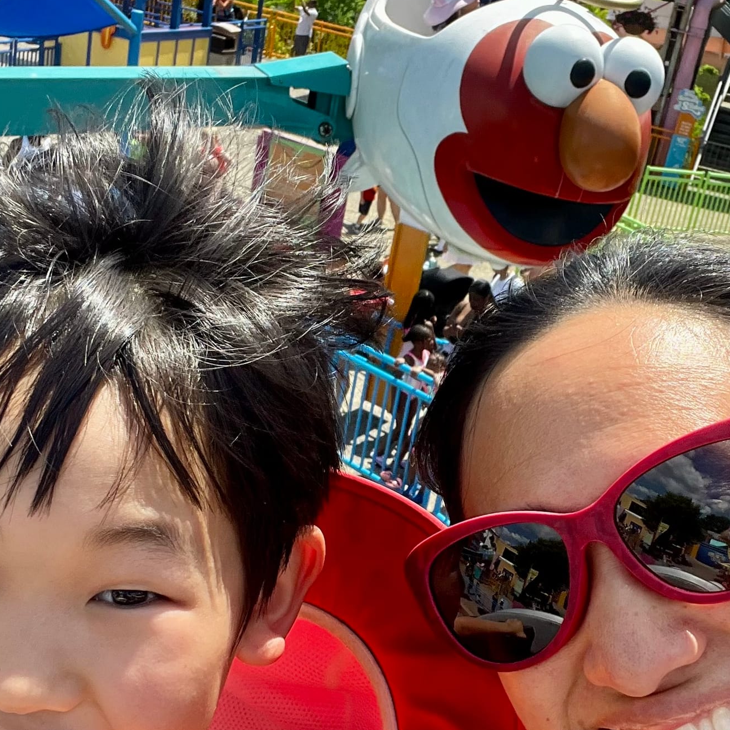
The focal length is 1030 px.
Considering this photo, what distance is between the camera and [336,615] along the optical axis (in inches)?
69.7

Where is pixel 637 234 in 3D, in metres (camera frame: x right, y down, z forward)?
(0.43, -0.20, 1.61)

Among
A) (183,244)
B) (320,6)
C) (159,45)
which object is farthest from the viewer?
(320,6)

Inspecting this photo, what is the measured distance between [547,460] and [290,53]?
20.4 m

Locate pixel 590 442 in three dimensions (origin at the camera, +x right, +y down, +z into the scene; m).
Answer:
(0.27, 0.09, 1.20)

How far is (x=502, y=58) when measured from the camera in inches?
183

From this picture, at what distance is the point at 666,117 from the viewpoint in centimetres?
1785

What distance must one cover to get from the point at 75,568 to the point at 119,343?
0.92 ft

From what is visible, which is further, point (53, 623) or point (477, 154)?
point (477, 154)

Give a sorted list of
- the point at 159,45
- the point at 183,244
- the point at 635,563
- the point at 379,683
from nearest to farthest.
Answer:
the point at 635,563
the point at 183,244
the point at 379,683
the point at 159,45

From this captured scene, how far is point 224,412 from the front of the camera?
1.33 metres

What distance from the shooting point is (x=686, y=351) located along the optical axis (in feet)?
4.02

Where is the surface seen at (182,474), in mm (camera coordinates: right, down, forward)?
(-220, 134, 1256)

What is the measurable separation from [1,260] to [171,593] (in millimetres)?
501

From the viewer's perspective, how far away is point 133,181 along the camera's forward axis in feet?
4.83

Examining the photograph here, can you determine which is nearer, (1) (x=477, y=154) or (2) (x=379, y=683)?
(2) (x=379, y=683)

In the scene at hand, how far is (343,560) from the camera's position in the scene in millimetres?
1752

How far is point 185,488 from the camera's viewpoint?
4.12 feet

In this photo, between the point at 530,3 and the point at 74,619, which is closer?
the point at 74,619

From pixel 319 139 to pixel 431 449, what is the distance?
4.62 metres

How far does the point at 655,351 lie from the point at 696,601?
304mm

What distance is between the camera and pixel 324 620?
5.85 ft

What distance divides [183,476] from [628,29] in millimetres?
6267
